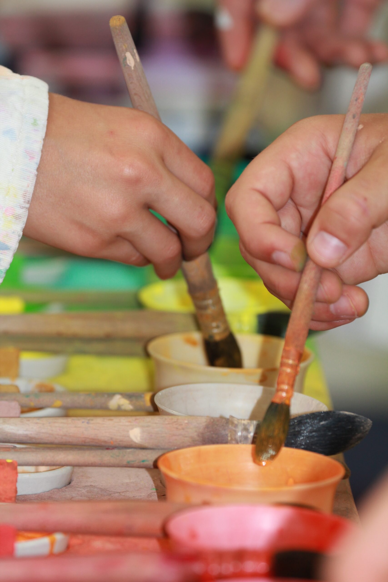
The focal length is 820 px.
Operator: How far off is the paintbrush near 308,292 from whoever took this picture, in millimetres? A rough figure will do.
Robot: 341 millimeters
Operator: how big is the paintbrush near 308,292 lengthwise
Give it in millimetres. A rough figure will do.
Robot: 169 millimeters
